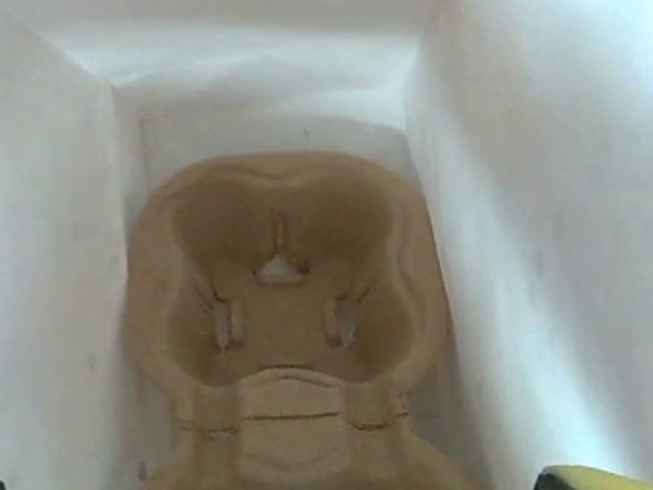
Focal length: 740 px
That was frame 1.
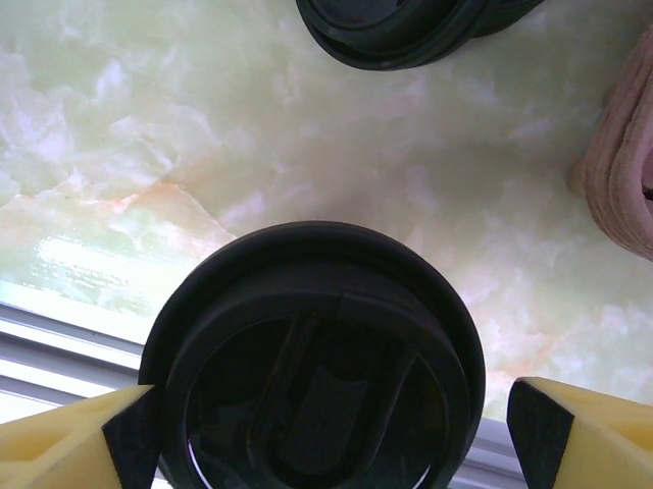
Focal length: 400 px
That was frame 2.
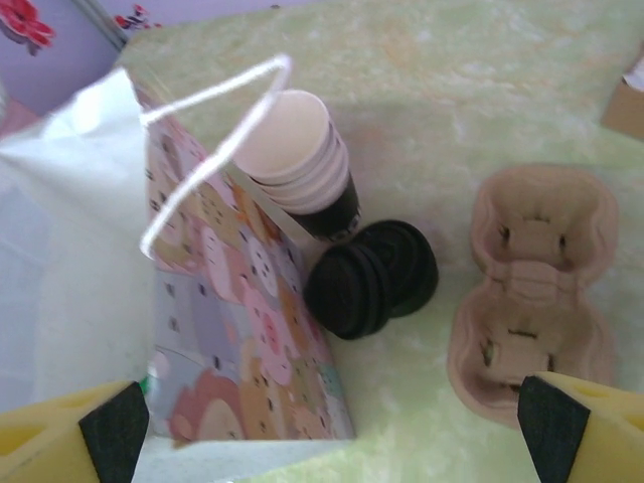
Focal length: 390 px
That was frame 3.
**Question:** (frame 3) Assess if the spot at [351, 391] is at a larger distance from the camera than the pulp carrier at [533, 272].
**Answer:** Yes.

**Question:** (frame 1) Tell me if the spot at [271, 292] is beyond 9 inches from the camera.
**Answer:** Yes.

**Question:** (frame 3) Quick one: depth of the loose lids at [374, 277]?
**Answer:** Its depth is about 13.4 inches.

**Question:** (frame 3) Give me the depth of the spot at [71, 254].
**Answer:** I'd estimate 11.0 inches.

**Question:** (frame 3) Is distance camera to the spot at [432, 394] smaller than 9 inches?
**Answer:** No.

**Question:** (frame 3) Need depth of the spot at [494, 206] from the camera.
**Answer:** About 13.7 inches.

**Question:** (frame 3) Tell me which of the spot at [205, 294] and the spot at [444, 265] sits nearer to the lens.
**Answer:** The spot at [205, 294] is the nearer one.

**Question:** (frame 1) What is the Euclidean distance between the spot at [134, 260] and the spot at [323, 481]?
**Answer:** Roughly 3.9 inches.

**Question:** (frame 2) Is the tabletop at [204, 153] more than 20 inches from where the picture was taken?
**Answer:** No.

